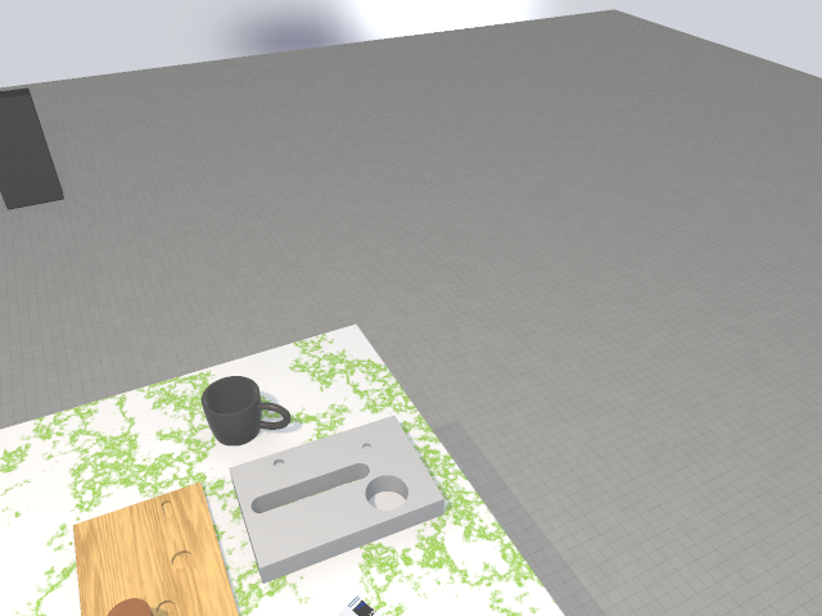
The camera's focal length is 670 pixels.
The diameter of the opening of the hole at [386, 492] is 0.049 meters.
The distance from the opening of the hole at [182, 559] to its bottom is 0.005 meters.
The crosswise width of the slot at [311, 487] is 0.024 meters.
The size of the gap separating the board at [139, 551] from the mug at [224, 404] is 0.063 meters.
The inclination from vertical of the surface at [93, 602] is 90 degrees.
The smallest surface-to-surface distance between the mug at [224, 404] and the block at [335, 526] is 0.041 meters.
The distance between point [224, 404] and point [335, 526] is 0.252 meters.
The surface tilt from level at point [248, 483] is 0 degrees.
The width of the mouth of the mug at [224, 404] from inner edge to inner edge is 0.064 meters.
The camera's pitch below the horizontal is 37 degrees.
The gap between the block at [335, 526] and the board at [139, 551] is 0.031 meters.
